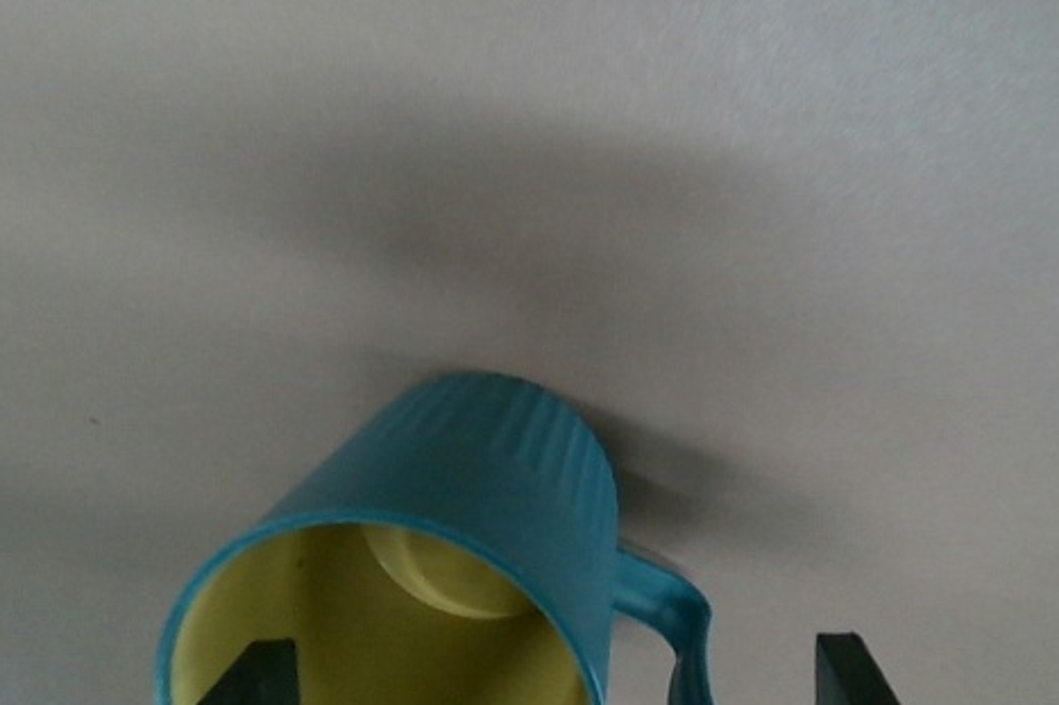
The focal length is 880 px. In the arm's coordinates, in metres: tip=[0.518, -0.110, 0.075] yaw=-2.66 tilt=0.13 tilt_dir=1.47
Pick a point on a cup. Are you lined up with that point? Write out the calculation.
Cup: at (479, 536)
Going straight down, the gripper lands at: (590, 500)
Gap right in the image: about -0.012 m
Gap up in the image: about 0.027 m (as if seen from straight overhead; perspective puts the point's pixel below the landing spot)
Image right, in the arm's axes = (cos(yaw), sin(yaw)) = (cos(-2.66), sin(-2.66)) = (-0.886, -0.463)
Image up, in the arm's axes = (-sin(yaw), cos(yaw)) = (0.463, -0.886)
Move = gap right * image right + gap up * image up = -0.012 * (-0.886, -0.463) + 0.027 * (0.463, -0.886) = (0.023, -0.018) m
New position = tip + move = (0.518, -0.110) + (0.023, -0.018) = (0.541, -0.128) m
Distance to move = sqrt(0.023^2 + (-0.018)^2) = 0.029 m
Lined up (within 0.02 m)? 0.029 >= 0.02, so no
